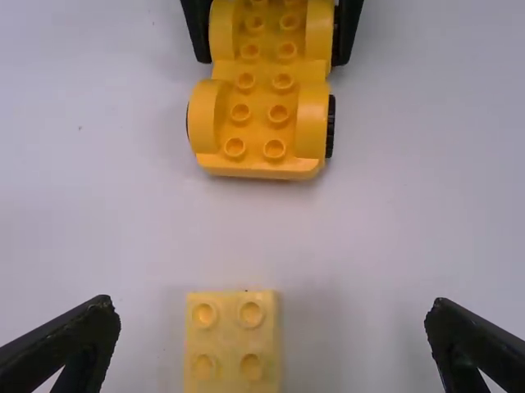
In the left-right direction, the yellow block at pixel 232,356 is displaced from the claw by 1.3 cm to the left.
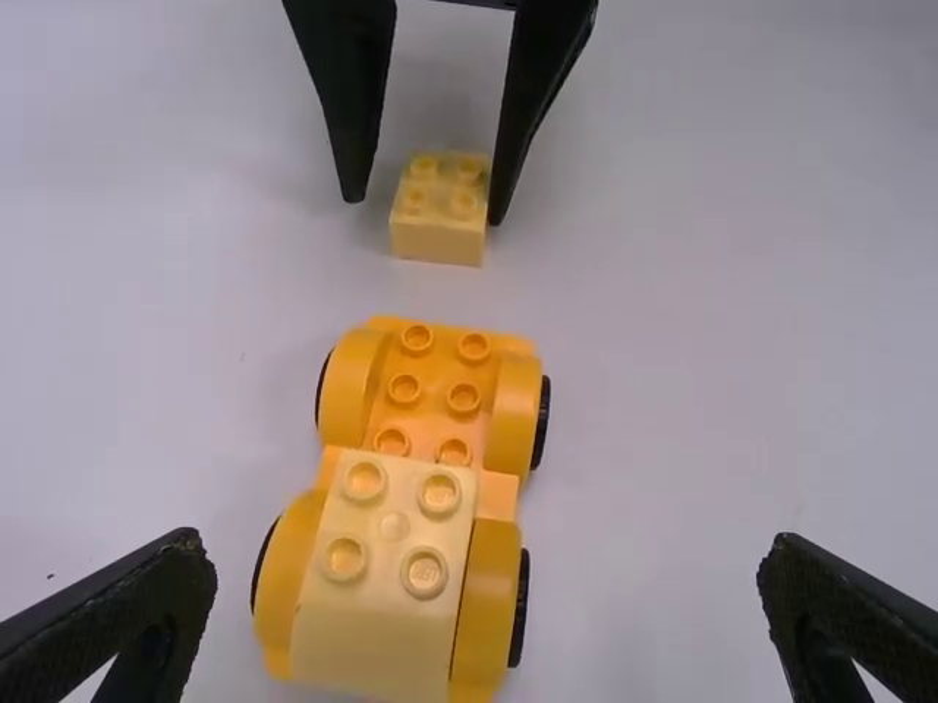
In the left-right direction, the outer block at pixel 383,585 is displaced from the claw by 2.0 cm to the left.
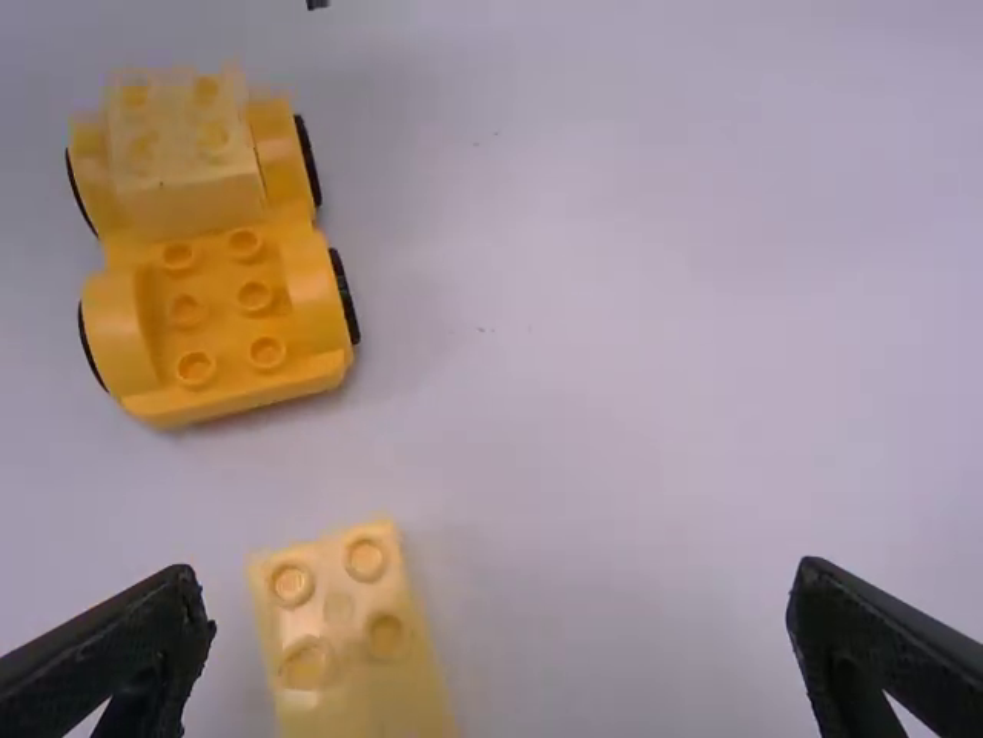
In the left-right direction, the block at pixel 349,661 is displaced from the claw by 3.0 cm to the left.
